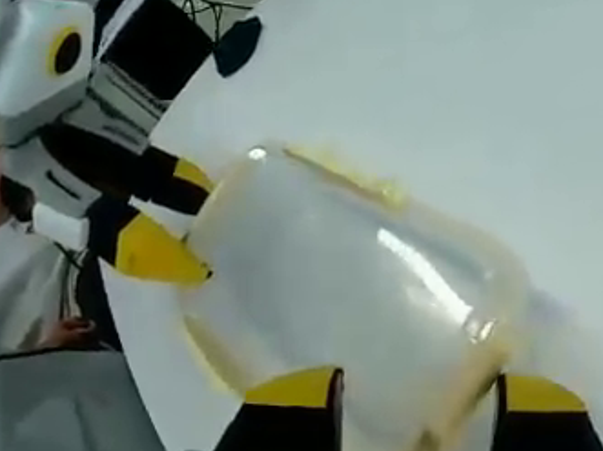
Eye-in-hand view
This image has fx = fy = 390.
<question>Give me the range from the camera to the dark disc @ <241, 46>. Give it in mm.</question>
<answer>453 mm.</answer>
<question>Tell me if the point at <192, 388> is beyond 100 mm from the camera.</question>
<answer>yes</answer>
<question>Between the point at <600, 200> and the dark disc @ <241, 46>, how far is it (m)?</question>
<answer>Somewhere around 0.439 m.</answer>
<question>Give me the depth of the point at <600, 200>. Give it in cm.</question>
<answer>Roughly 15.5 cm.</answer>
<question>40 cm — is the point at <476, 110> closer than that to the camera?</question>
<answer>yes</answer>
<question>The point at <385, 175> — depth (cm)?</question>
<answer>It's roughly 25.2 cm from the lens.</answer>
